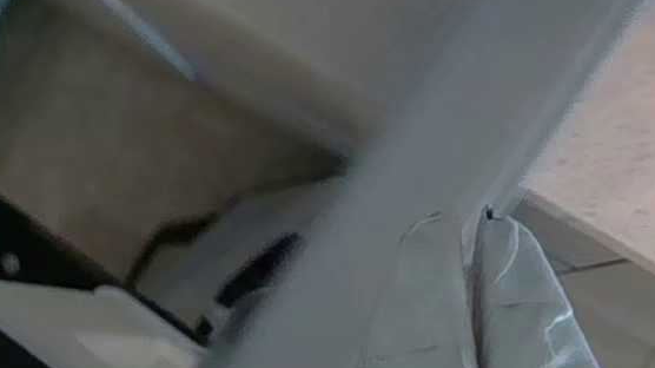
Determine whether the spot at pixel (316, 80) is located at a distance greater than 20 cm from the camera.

yes

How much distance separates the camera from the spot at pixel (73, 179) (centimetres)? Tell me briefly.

Along the camera's viewing axis, the spot at pixel (73, 179) is 155.3 cm out.

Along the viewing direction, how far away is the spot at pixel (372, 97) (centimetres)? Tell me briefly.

The spot at pixel (372, 97) lies at roughly 45.6 cm from the camera.

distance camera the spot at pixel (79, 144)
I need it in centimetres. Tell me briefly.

Along the camera's viewing axis, the spot at pixel (79, 144) is 155.2 cm out.

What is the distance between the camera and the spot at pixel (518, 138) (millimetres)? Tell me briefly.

The camera is separated from the spot at pixel (518, 138) by 172 mm.

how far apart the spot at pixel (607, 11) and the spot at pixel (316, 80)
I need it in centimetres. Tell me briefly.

distance from the spot at pixel (607, 11) to the spot at pixel (316, 80) is roughly 30.2 cm

